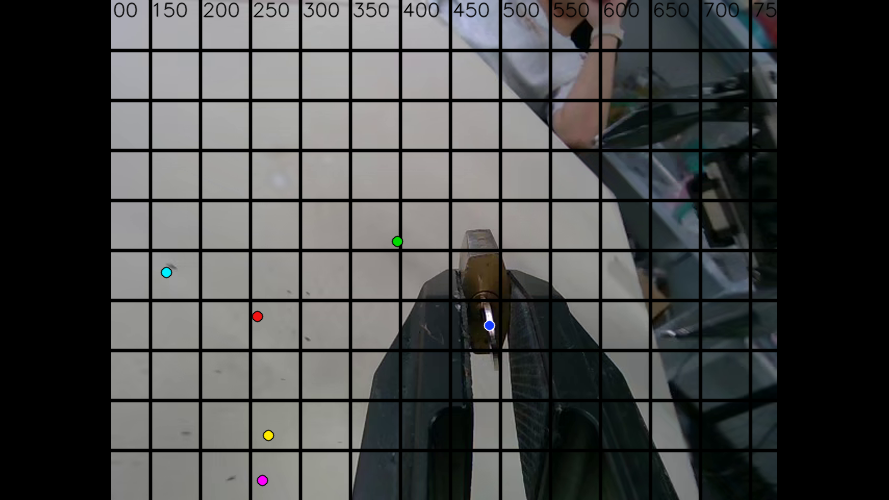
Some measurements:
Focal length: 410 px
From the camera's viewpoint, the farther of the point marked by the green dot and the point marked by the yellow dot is the point marked by the green dot.
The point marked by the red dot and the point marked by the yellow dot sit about 37 millimeters from each other.
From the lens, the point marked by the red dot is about 130 millimeters away.
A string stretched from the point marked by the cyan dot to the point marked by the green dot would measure 100 millimeters.
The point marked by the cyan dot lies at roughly 119 millimeters from the camera.
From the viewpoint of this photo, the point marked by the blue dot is 91 millimeters away.
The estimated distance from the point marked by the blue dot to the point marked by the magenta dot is 70 millimeters.
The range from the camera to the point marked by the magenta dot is 102 millimeters.
